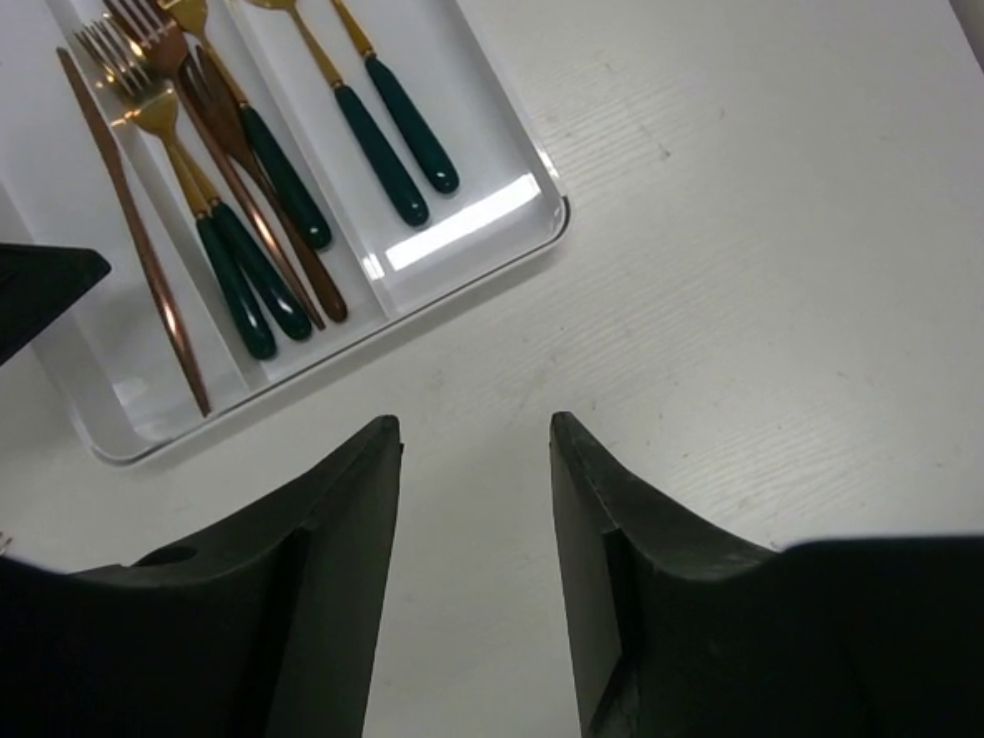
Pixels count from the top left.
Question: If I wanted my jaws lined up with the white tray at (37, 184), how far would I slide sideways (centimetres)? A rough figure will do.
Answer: Left: 24 centimetres

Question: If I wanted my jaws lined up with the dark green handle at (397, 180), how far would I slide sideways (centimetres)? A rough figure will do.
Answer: Left: 5 centimetres

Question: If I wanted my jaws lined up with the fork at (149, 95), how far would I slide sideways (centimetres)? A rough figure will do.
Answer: Left: 18 centimetres

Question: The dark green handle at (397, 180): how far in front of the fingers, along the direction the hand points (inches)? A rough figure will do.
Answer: 8 inches

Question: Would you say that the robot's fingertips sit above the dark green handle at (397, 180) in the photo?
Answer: No

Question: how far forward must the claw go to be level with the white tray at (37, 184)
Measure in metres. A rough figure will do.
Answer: 0.21 metres

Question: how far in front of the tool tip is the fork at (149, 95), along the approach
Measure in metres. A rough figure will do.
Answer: 0.24 metres

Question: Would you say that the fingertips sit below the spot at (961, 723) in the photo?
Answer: No

